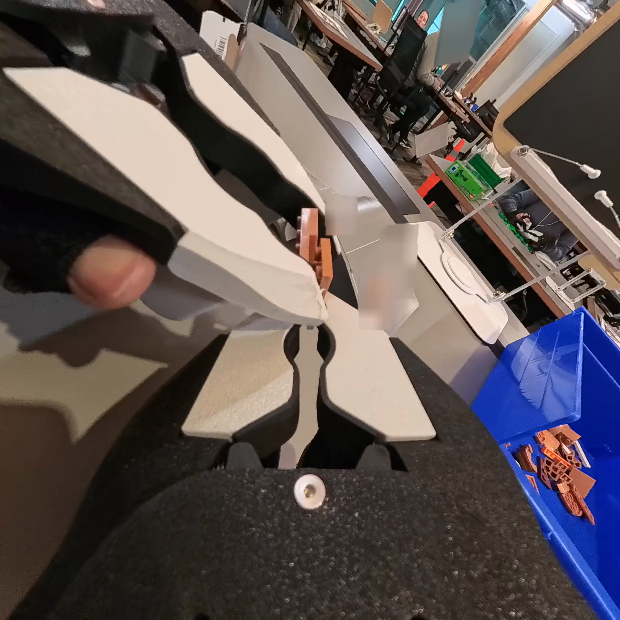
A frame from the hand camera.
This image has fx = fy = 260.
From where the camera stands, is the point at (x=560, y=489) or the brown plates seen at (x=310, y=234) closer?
the brown plates seen at (x=310, y=234)

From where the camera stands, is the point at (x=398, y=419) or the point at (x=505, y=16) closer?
the point at (x=398, y=419)

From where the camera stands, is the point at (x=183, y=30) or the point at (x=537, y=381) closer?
the point at (x=183, y=30)

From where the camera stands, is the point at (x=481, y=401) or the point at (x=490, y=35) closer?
the point at (x=481, y=401)

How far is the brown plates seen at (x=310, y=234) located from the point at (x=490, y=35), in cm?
791.4 cm

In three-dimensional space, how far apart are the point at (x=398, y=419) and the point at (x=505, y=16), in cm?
818.6 cm

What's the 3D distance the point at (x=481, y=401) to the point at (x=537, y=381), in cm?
5.9 cm

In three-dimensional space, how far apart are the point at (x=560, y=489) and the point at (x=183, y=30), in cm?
46.2 cm

